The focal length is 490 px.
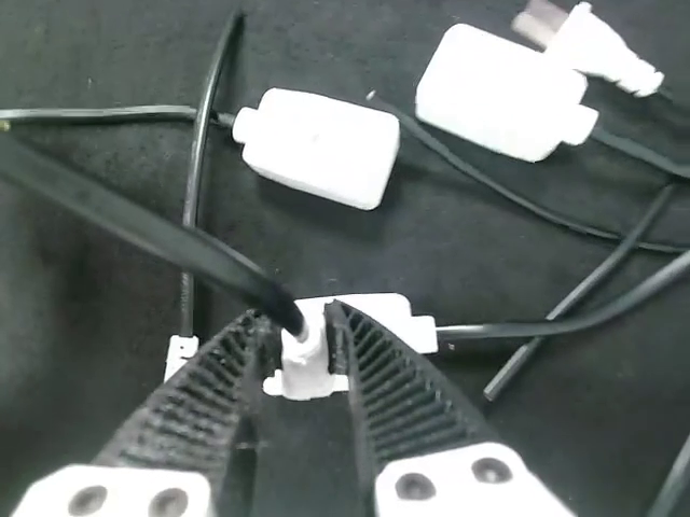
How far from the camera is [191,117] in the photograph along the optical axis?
0.620 feet

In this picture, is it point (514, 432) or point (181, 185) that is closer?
point (514, 432)

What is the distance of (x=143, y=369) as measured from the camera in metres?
0.18

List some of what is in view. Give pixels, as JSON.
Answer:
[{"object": "white block", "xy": [372, 315]}]

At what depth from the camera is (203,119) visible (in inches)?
7.08

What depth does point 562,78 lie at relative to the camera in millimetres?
159

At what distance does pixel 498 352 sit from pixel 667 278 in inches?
2.47

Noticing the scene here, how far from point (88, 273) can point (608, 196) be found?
0.19 meters

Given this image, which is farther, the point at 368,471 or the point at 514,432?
the point at 514,432

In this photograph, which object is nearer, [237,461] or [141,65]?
[237,461]

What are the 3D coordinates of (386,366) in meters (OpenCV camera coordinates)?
(0.010, 0.025, 0.104)

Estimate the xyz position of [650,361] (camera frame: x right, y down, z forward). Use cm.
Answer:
(10.4, 3.7, 16.4)

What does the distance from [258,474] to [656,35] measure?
0.701 feet

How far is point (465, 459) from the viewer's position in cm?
7.9

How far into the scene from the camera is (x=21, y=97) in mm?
198

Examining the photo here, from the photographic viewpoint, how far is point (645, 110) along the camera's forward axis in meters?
0.18

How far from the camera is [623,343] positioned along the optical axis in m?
0.17
